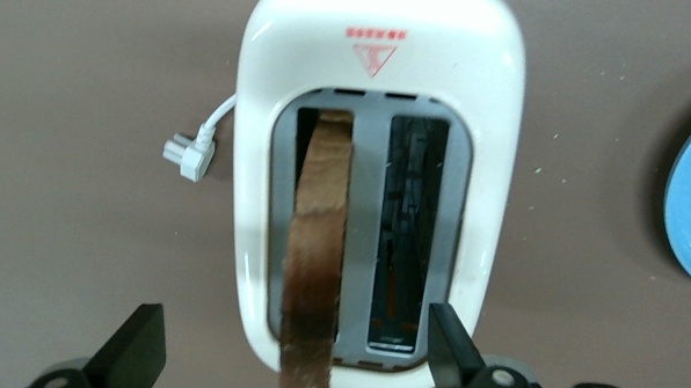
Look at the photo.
Q1. left shift needed to align gripper with the blue plate @ <676, 228>? True or false?
A1. false

Q2. How far forward along the tool axis does the blue plate @ <676, 228> sit relative to the gripper's fingertips? Answer in cm. No need to be exact.
A2. 17 centimetres more.

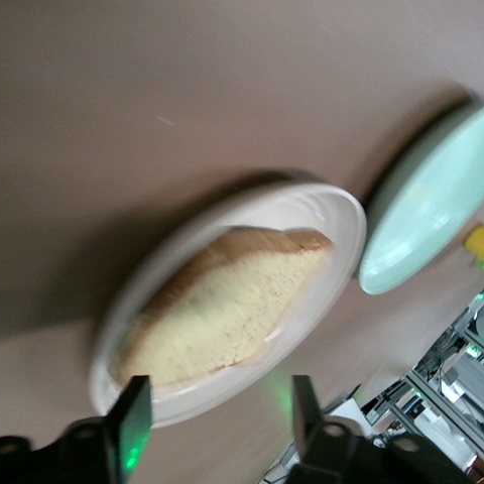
Q3. How far forward along the tool axis does the slice @ <213, 315> sit relative to the gripper's fingertips? Answer in cm. No need to be exact.
A3. 3 centimetres more.

